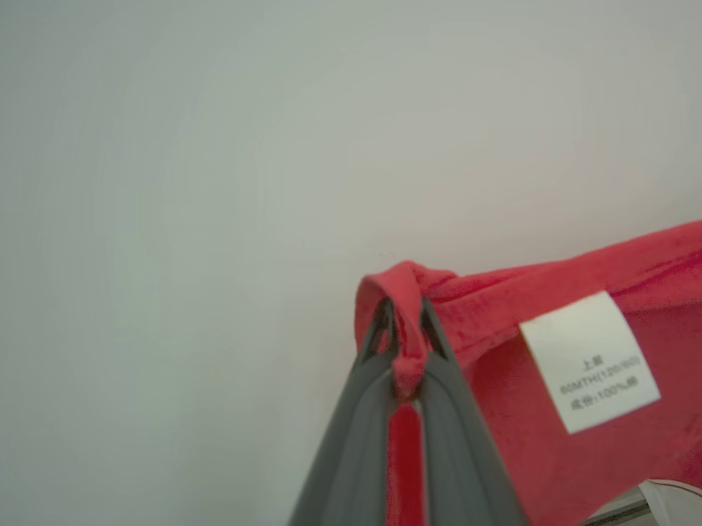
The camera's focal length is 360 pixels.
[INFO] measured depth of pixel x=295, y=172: 232 mm
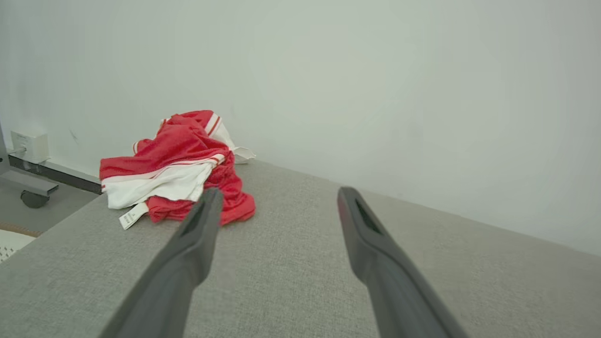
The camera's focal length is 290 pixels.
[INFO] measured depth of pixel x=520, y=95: 583 mm
